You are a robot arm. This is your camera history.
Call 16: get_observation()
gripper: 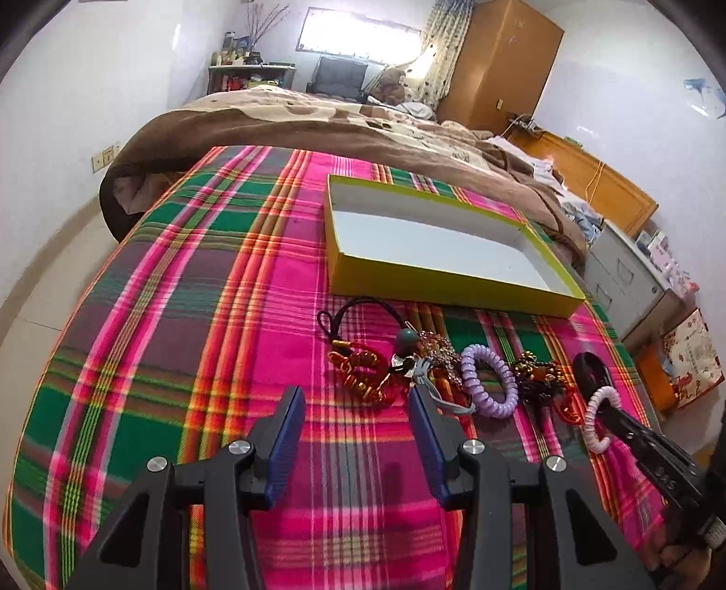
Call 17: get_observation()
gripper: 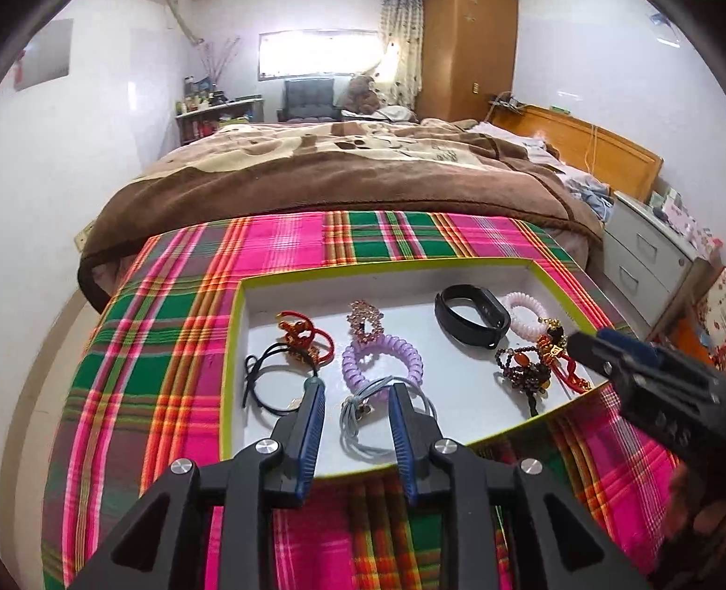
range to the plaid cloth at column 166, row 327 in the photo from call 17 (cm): 20.6
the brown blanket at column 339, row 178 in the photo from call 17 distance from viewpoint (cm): 67.8
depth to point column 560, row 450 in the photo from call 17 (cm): 14.1
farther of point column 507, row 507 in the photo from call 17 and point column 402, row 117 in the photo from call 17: point column 402, row 117 in the photo from call 17
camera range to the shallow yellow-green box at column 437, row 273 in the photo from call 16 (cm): 19.5
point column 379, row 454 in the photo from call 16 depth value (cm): 12.7
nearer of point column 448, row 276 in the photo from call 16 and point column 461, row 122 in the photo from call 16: point column 448, row 276 in the photo from call 16
